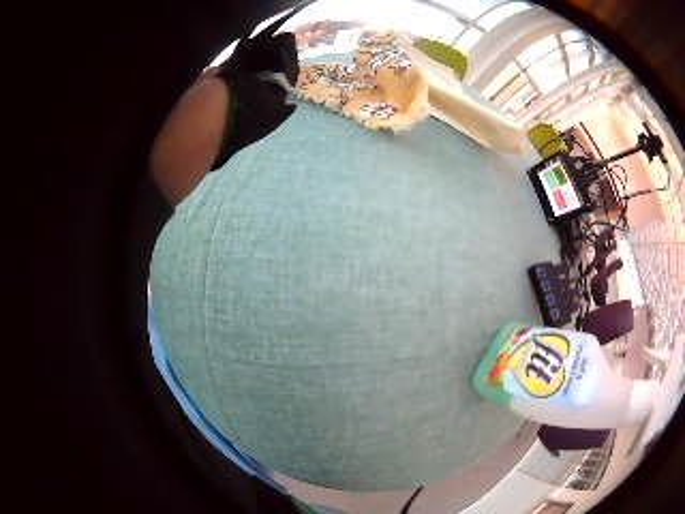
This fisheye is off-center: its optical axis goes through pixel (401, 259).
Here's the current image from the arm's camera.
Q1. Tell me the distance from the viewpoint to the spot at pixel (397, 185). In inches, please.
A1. 6.2 inches.

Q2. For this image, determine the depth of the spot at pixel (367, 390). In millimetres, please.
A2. 110 millimetres.

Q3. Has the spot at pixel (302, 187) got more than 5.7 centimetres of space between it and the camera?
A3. Yes.

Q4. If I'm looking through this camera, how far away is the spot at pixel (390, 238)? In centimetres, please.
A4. 14.3 centimetres.

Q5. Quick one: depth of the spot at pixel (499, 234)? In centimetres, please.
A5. 19.1 centimetres.

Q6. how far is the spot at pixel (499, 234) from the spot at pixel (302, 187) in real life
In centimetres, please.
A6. 21.6 centimetres.

